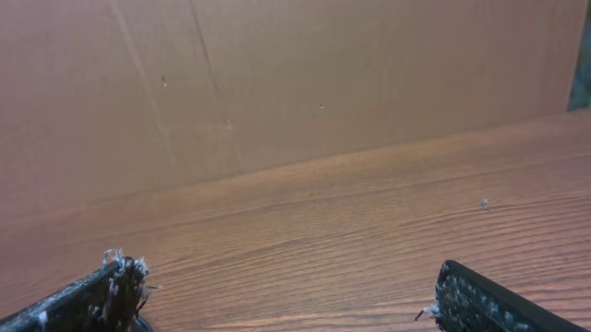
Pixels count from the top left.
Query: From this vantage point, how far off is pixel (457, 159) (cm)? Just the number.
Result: 51.2
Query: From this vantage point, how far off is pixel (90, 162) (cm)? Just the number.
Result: 66.2
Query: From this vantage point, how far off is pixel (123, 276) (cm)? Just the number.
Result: 8.3
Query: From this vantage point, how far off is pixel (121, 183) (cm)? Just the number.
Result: 68.1
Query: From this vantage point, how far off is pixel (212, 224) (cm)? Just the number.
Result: 49.7
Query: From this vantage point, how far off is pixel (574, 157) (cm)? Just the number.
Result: 44.2
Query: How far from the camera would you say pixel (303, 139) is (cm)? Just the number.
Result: 62.7
